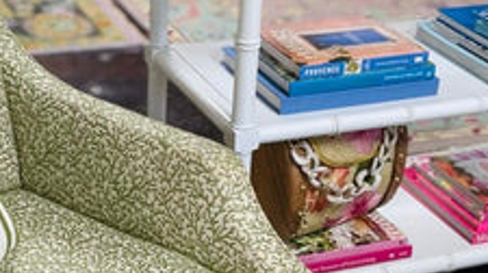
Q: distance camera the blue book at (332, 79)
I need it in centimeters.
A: 300.0 centimeters
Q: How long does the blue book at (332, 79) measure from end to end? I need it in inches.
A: 14.0 inches
